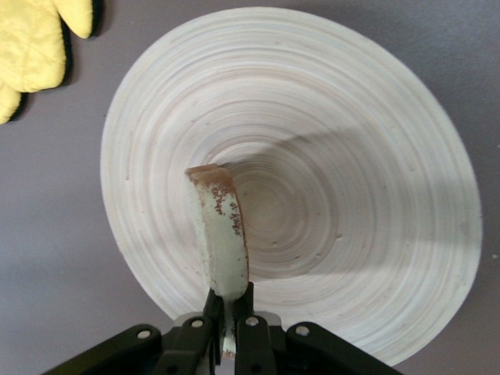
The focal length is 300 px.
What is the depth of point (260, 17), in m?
0.186
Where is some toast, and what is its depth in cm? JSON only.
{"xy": [222, 234], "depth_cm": 13.3}
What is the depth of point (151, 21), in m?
0.257
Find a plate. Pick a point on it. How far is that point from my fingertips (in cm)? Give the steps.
Where the fingertips would meet: pixel (231, 298), depth ≈ 16.4 cm
Plate: pixel (352, 155), depth ≈ 21.0 cm
Forward = object depth - fingertip depth = 21.0 - 16.4 = 4.6 cm
Right of the fingertips ≈ 8.1 cm
Down from the fingertips ≈ -8.3 cm
Total distance = √(forward² + right² + down²) = √(4.6² + 8.1² + (-8.3)²) = 12.5 cm
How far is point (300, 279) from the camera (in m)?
0.266
